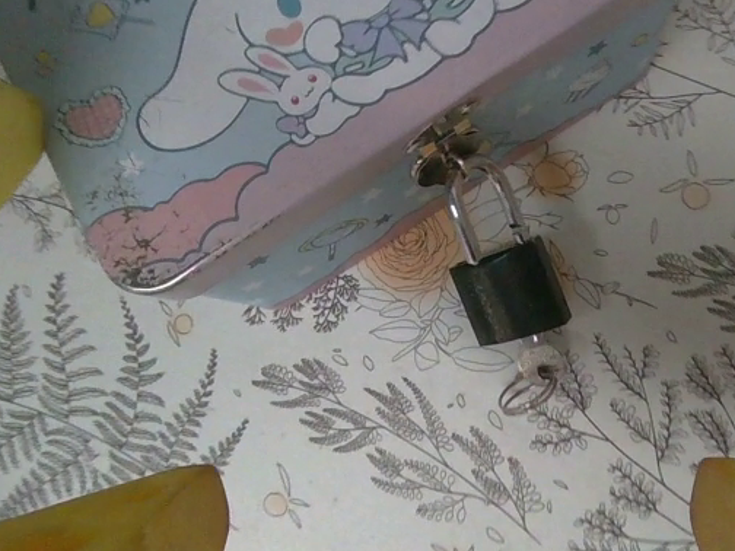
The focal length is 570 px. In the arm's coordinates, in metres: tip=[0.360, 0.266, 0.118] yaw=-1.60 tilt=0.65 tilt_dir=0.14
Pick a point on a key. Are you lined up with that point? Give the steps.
Key: pixel (533, 388)
Going straight down, the gripper lands at: (493, 438)
Offset right in the picture ≈ 0.014 m
Offset up in the picture ≈ 0.016 m
Picture right, in the arm's axes = (cos(yaw), sin(yaw)) = (cos(-1.60), sin(-1.60)) = (-0.029, -1.000)
Picture up, in the arm's axes = (-sin(yaw), cos(yaw)) = (1.000, -0.029)
Move = offset right · picture right + offset up · picture up = 0.014 · (-0.029, -1.000) + 0.016 · (1.000, -0.029) = (0.016, -0.014) m
Goal = tip + move = (0.360, 0.266) + (0.016, -0.014) = (0.376, 0.252) m
Length of the move = √(0.016² + (-0.014)²) = 0.021 m
Lined up (within 0.02 m)? 0.021 ≥ 0.02, so no
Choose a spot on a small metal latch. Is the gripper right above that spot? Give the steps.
Small metal latch: pixel (445, 143)
Going straight down, the gripper lands at: (493, 438)
Offset right in the picture ≈ -0.006 m
Offset up in the picture ≈ 0.079 m
Picture right, in the arm's axes = (cos(yaw), sin(yaw)) = (cos(-1.60), sin(-1.60)) = (-0.029, -1.000)
Picture up, in the arm's axes = (-sin(yaw), cos(yaw)) = (1.000, -0.029)
Move = offset right · picture right + offset up · picture up = -0.006 · (-0.029, -1.000) + 0.079 · (1.000, -0.029) = (0.079, 0.004) m
Goal = tip + move = (0.360, 0.266) + (0.079, 0.004) = (0.439, 0.270) m
Length of the move = √(0.079² + 0.004²) = 0.079 m
Lined up (within 0.02 m)? 0.079 ≥ 0.02, so no
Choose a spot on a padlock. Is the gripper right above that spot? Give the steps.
Padlock: pixel (509, 296)
Going straight down, the gripper lands at: (493, 438)
Offset right in the picture ≈ 0.008 m
Offset up in the picture ≈ 0.043 m
Picture right, in the arm's axes = (cos(yaw), sin(yaw)) = (cos(-1.60), sin(-1.60)) = (-0.029, -1.000)
Picture up, in the arm's axes = (-sin(yaw), cos(yaw)) = (1.000, -0.029)
Move = offset right · picture right + offset up · picture up = 0.008 · (-0.029, -1.000) + 0.043 · (1.000, -0.029) = (0.043, -0.009) m
Goal = tip + move = (0.360, 0.266) + (0.043, -0.009) = (0.403, 0.257) m
Length of the move = √(0.043² + (-0.009)²) = 0.044 m
Lined up (within 0.02 m)? 0.044 ≥ 0.02, so no
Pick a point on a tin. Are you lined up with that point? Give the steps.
Tin: pixel (273, 70)
Going straight down, the gripper lands at: (493, 438)
Offset right in the picture ≈ -0.046 m
Offset up in the picture ≈ 0.093 m
Picture right, in the arm's axes = (cos(yaw), sin(yaw)) = (cos(-1.60), sin(-1.60)) = (-0.029, -1.000)
Picture up, in the arm's axes = (-sin(yaw), cos(yaw)) = (1.000, -0.029)
Move = offset right · picture right + offset up · picture up = -0.046 · (-0.029, -1.000) + 0.093 · (1.000, -0.029) = (0.094, 0.043) m
Goal = tip + move = (0.360, 0.266) + (0.094, 0.043) = (0.454, 0.309) m
Length of the move = √(0.094² + 0.043²) = 0.103 m
Lined up (within 0.02 m)? 0.103 ≥ 0.02, so no
